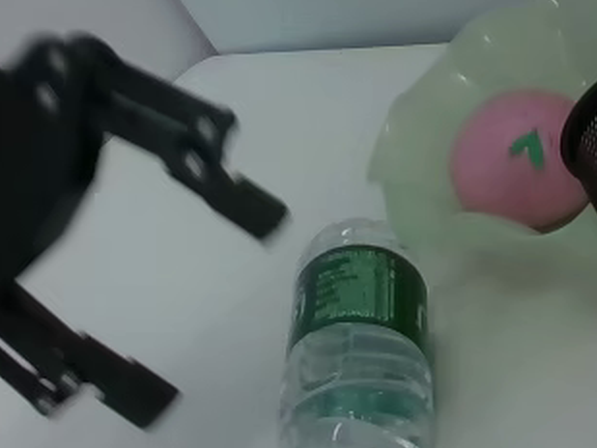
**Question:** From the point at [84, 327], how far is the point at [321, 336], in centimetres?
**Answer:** roughly 30.2 centimetres

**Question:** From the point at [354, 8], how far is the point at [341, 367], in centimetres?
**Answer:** roughly 42.6 centimetres

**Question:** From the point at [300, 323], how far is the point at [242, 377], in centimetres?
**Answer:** roughly 11.3 centimetres

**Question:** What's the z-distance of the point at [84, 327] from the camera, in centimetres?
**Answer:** roughly 72.5 centimetres

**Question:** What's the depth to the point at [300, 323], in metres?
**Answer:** roughly 0.477 metres

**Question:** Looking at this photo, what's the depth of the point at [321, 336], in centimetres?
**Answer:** roughly 45.8 centimetres

